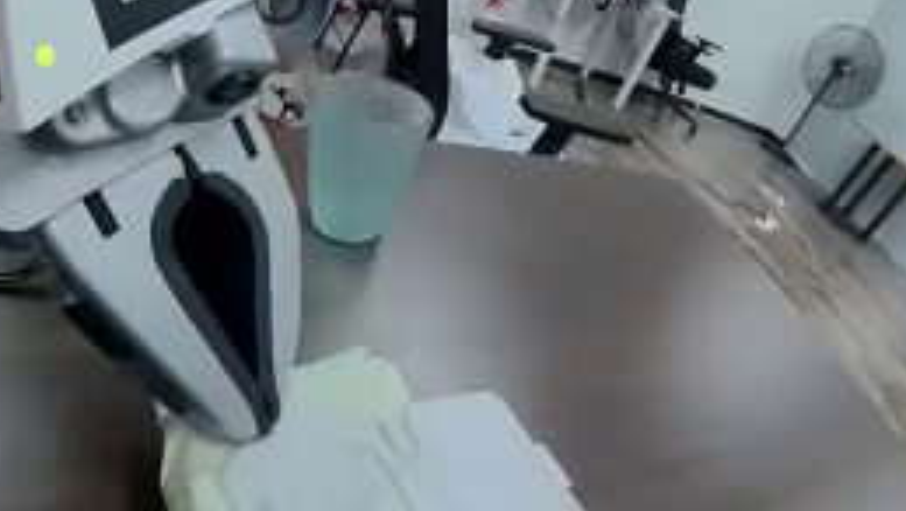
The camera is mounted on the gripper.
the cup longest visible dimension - 0.11 meters
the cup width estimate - 0.07 meters
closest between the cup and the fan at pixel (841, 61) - The cup
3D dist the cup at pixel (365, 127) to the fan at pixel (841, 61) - 5.73 meters
